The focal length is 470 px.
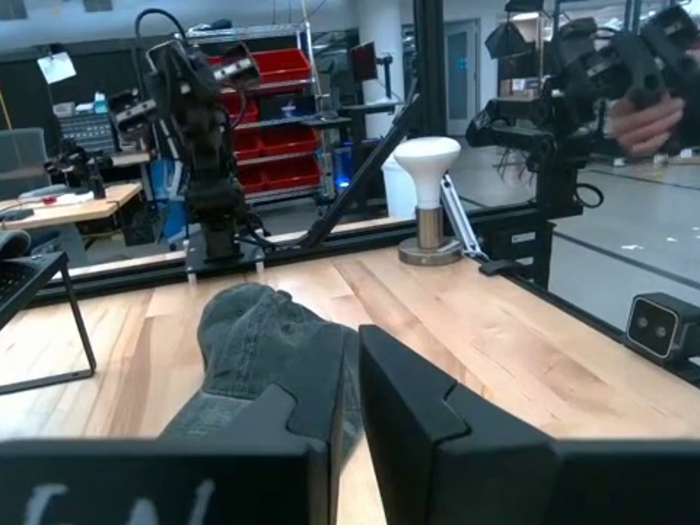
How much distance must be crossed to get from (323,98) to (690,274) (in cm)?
290.7

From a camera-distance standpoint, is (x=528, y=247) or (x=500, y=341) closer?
(x=500, y=341)

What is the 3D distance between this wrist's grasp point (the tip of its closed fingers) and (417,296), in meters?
0.503

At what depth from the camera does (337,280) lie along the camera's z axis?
26.91 inches

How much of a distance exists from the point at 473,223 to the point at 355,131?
10.538ft

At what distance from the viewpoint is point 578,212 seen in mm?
913

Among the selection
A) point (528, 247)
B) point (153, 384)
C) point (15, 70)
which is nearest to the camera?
point (153, 384)

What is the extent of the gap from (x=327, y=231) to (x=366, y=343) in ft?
2.316

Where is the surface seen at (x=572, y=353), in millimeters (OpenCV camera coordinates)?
(206, 85, 454)

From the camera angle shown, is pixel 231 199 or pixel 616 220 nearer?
pixel 231 199

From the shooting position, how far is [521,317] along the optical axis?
53.3cm

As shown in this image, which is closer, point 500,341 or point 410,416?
point 410,416

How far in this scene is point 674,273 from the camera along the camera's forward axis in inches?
107.34

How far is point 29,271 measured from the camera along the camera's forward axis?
380mm

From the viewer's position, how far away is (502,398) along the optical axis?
1.305 ft

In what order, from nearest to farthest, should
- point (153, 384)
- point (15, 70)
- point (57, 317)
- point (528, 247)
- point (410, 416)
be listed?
point (410, 416)
point (153, 384)
point (57, 317)
point (528, 247)
point (15, 70)

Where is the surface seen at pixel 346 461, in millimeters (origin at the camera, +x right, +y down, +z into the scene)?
(-3, 144, 340)

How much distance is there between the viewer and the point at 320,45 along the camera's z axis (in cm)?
404.2

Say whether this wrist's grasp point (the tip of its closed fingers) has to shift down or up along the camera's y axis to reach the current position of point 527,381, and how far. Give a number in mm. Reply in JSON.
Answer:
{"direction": "down", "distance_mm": 82}

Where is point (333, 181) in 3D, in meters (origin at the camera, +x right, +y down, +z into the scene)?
(-0.154, -0.708, 4.155)

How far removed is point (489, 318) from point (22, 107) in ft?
13.699

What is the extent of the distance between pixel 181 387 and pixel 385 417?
41.5 cm

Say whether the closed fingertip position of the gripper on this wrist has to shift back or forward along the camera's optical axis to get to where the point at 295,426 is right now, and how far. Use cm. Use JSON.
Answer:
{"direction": "back", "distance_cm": 4.9}

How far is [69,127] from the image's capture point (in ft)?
10.031

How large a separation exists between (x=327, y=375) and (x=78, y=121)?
366.2 centimetres

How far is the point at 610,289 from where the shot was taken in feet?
8.494

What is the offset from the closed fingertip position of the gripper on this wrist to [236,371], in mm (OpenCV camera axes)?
(-88, 63, 247)
